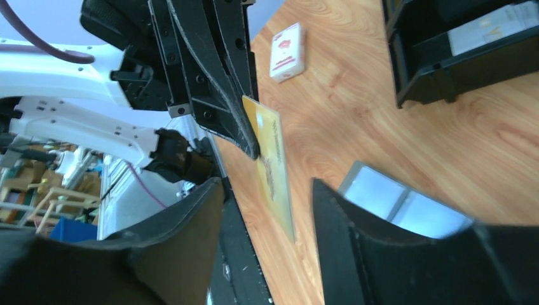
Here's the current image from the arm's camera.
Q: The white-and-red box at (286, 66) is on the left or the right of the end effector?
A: In the photo, the white-and-red box at (286, 66) is found to the right of the gripper.
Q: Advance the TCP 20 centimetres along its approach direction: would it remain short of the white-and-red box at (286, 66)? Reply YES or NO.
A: YES
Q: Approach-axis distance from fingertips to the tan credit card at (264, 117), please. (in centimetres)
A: In the pointing direction, the distance still to close between the jaws and the tan credit card at (264, 117) is 2.9 centimetres.
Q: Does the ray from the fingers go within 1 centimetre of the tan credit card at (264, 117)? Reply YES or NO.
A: NO
